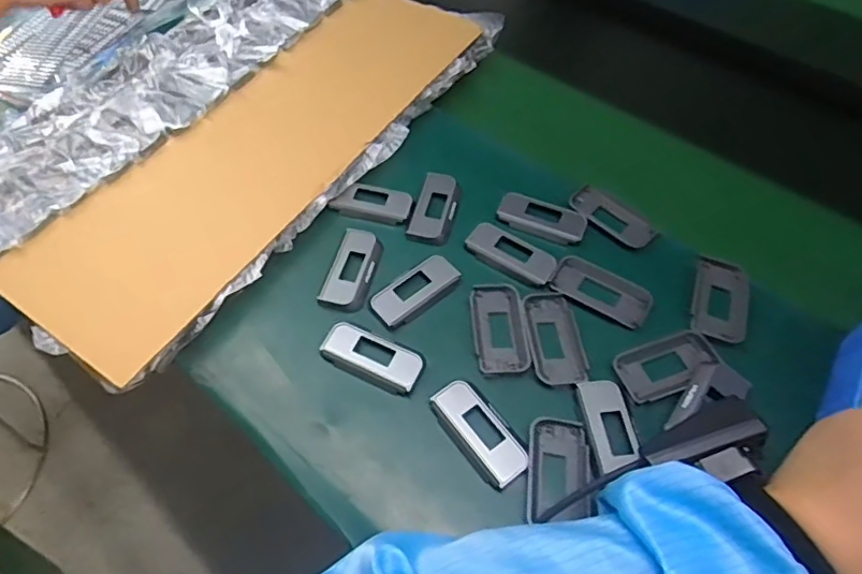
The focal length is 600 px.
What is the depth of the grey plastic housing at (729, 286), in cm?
46.7
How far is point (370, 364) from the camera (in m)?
0.44
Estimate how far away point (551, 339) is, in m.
0.45
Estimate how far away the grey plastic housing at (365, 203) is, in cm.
54.3
